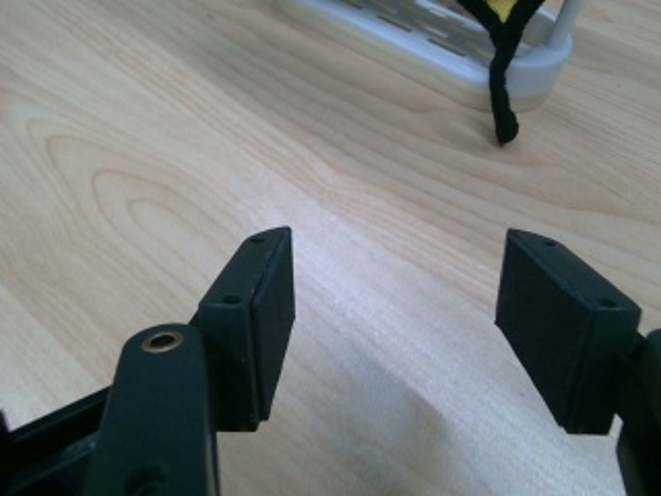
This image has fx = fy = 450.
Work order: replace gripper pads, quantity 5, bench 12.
the depth at the spot at pixel x=459, y=269 (inches)? Leave out the unit. 6.1
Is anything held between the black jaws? No, nothing is.
The spot at pixel x=405, y=137 is how far from the camera (inches)? Leave out the unit. 7.7
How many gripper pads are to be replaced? 5 gripper pads
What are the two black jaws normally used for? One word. Gripping
Judging from the image, how far is the spot at pixel x=397, y=323 from the white tray at pixel x=441, y=48 (inches)? Leave out the unit. 5.7
please estimate depth for the white tray at pixel x=441, y=48
(in inches) Leave out the unit. 8.5
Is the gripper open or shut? The gripper is open.
